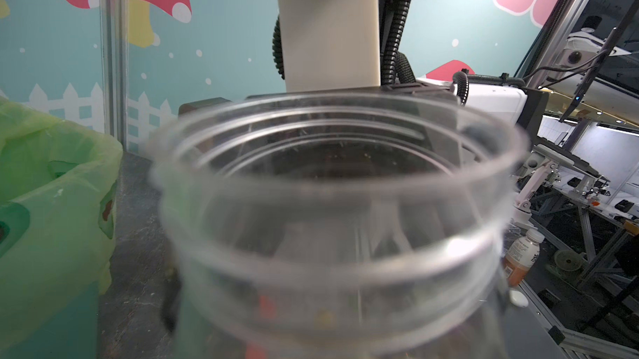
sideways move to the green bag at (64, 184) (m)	left: 0.17
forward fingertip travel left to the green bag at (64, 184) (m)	0.06
